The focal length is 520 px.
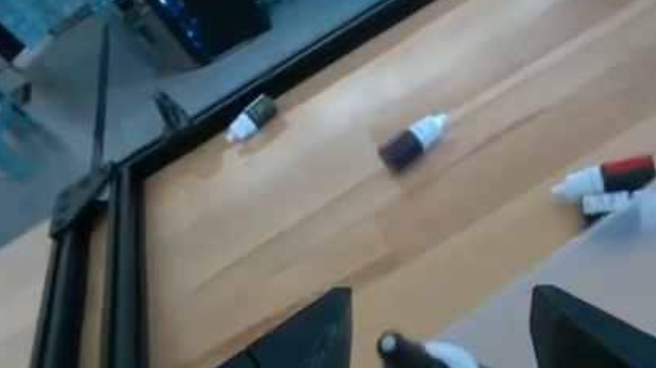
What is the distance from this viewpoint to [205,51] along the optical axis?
3205 mm

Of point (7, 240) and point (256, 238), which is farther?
point (7, 240)

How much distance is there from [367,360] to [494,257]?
83mm

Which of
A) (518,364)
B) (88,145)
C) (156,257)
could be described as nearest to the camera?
(518,364)

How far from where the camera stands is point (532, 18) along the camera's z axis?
37.6 cm

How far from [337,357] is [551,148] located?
0.241 m

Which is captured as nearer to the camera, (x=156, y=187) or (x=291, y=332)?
(x=291, y=332)

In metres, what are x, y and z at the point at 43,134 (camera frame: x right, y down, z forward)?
(-1.758, -0.303, 3.398)

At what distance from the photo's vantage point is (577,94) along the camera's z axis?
30.4 cm

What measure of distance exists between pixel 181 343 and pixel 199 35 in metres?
3.062

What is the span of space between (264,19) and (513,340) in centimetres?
311.1

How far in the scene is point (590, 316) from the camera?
0.267 ft

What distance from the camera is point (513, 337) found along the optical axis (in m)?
0.223

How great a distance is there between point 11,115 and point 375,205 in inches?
146.59

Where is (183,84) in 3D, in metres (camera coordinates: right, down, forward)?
(-0.797, -0.547, 2.999)

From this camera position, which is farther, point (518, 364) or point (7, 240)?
point (7, 240)

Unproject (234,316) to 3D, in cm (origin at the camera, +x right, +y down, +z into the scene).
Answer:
(-5.6, 8.1, 31.5)

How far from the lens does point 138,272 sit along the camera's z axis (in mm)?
379

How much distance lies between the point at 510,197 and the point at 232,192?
0.215 meters

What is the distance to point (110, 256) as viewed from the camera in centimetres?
38.6

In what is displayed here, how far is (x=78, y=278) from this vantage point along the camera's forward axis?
401 millimetres

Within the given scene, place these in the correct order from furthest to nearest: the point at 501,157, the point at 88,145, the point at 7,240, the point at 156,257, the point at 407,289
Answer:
1. the point at 88,145
2. the point at 7,240
3. the point at 156,257
4. the point at 501,157
5. the point at 407,289

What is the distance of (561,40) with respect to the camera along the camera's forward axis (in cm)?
34.4
